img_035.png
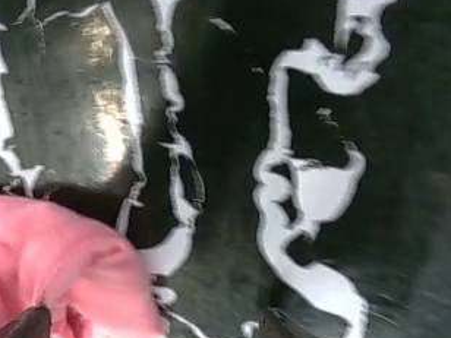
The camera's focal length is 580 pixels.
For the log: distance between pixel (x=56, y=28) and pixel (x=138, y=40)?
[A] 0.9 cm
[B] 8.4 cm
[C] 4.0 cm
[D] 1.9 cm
D
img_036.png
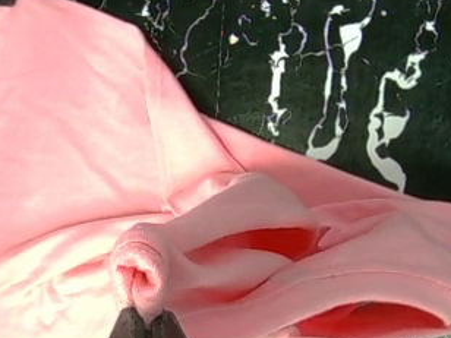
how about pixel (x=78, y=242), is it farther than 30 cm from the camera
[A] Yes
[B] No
A
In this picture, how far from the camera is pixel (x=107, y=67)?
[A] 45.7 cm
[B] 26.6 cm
A
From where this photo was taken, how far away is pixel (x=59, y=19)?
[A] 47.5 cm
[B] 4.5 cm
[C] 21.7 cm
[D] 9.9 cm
A
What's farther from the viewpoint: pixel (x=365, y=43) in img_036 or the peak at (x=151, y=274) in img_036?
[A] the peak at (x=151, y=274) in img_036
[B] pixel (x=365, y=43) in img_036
B
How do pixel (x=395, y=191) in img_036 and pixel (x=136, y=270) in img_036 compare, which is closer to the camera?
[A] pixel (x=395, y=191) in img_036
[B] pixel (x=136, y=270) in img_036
B
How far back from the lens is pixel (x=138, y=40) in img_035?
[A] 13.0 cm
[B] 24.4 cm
A
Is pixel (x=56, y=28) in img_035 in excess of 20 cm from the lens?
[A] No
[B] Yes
A
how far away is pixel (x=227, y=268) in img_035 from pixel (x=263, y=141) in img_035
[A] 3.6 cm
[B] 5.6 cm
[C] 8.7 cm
A
